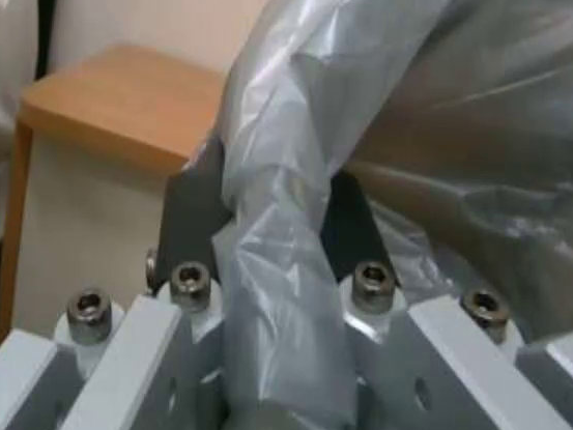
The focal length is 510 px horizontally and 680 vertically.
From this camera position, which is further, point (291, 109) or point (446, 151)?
point (446, 151)

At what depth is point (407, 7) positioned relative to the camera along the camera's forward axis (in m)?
0.12

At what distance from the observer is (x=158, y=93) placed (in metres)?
0.46

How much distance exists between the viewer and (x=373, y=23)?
0.378 ft

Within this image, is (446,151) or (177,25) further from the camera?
(177,25)

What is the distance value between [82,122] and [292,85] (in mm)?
255

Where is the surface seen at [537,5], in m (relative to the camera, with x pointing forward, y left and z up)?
(0.129, -0.059, 0.038)

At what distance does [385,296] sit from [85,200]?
302 millimetres

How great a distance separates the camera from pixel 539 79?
0.461ft

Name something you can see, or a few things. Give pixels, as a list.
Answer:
- garbage bag (274, 267)

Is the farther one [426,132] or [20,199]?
[20,199]

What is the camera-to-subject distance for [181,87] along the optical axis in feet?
1.69

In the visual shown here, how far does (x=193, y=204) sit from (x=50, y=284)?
300 mm

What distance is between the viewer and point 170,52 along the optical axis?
2.138ft

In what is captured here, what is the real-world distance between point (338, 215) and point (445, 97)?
4.6 cm

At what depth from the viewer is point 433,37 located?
13.0 centimetres

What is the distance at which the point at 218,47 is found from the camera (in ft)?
2.15

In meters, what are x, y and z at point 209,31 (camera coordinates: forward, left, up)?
(0.649, 0.100, 0.181)
